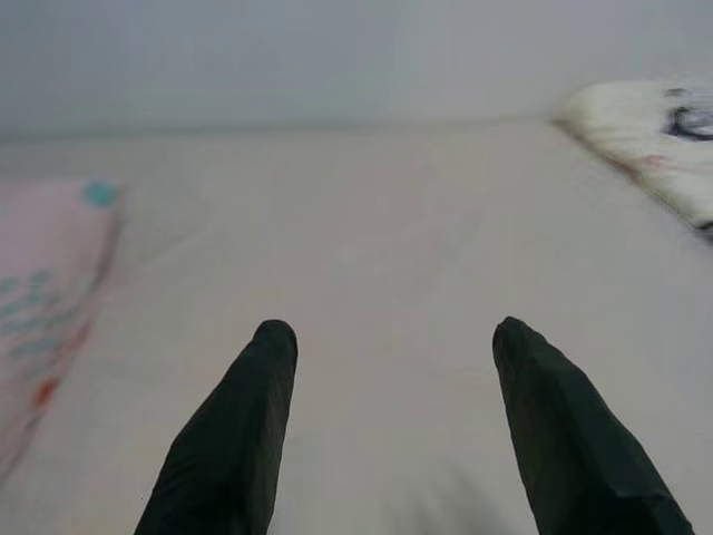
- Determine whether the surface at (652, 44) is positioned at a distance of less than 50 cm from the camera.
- no
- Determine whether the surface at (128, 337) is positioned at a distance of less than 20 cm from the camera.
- no
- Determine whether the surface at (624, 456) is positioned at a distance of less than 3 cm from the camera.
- no
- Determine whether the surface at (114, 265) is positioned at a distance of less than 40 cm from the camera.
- no
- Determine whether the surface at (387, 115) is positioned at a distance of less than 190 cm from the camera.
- yes
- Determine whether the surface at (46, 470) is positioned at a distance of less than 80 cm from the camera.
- yes
